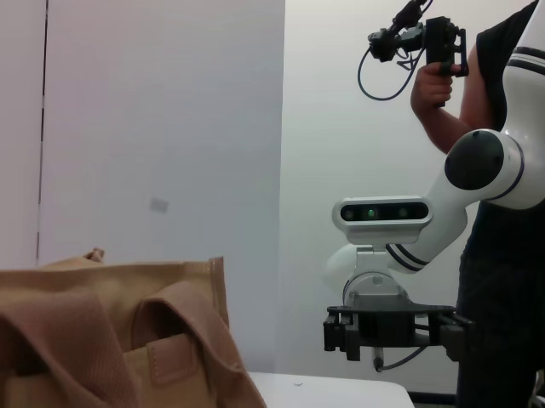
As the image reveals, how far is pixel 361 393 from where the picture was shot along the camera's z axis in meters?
0.847

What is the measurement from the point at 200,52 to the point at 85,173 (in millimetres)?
249

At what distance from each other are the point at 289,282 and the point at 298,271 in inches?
2.00

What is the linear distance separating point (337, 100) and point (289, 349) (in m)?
0.906

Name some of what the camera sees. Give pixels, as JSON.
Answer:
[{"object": "person", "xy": [501, 212]}]

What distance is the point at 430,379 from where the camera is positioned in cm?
192.8

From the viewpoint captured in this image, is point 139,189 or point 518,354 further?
point 518,354

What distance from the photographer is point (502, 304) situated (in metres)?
1.033

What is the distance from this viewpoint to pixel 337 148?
1813 mm

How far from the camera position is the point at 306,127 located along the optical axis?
1813 millimetres

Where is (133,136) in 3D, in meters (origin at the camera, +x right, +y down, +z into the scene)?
(-0.198, -0.104, 0.772)

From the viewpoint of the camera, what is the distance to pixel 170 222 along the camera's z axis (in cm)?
78.0

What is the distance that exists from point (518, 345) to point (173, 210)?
0.724 m

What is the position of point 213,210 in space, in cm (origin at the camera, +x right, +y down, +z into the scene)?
(-8.0, 0.6, 77.8)

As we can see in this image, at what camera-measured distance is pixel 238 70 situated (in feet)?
2.502

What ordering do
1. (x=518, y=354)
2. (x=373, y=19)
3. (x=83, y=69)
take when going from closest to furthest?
(x=83, y=69) → (x=518, y=354) → (x=373, y=19)

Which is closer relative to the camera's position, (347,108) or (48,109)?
(48,109)

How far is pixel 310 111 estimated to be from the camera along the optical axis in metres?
1.810
